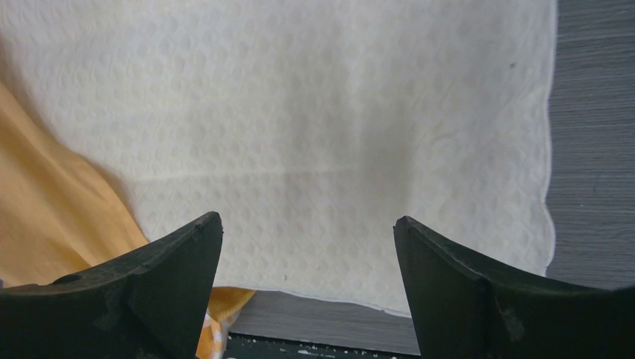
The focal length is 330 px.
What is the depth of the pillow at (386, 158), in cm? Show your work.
Physical size ≈ 32.2 cm
Opposite edges: (88, 158), (550, 158)
Size in pixels = 550 − 88 = 462 px
Depth = focal length × physical size ÷ size in pixels = 330 × 32.2 ÷ 462 = 23.0 cm
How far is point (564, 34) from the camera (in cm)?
24.0
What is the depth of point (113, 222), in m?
0.254
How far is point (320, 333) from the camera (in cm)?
34.2
